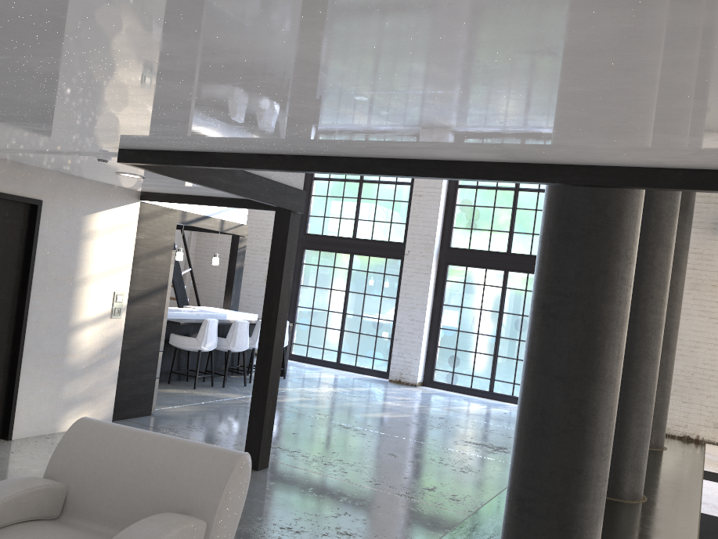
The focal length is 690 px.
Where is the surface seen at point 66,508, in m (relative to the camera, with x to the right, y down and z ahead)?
(-1.42, 1.15, 3.35)

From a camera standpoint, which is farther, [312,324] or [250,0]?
[312,324]

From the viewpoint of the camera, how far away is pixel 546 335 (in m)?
3.70

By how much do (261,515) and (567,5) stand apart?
13.6 feet

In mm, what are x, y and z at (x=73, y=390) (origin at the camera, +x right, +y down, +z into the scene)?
(-2598, 1101, 6316)

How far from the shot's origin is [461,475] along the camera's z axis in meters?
6.49

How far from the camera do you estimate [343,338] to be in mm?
13197

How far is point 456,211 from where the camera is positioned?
486 inches

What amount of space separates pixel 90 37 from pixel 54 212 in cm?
429

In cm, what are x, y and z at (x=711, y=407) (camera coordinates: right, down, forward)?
(511, 201, 1000)

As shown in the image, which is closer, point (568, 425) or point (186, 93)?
point (186, 93)

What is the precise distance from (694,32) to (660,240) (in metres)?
5.30

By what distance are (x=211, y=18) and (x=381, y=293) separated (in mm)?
11200

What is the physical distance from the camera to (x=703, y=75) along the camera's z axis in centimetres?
172

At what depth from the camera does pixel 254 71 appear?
2.20 m

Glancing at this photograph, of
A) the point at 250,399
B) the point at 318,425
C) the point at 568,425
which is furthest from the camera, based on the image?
the point at 250,399

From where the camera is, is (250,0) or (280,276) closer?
(250,0)

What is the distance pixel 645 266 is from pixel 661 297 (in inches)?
12.7

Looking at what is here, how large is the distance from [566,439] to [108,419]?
4.73 metres

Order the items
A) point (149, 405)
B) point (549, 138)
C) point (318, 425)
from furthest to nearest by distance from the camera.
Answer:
point (318, 425) → point (149, 405) → point (549, 138)

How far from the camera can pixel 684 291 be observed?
1028 cm

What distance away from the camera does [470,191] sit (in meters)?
12.3

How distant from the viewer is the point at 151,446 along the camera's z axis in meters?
3.41
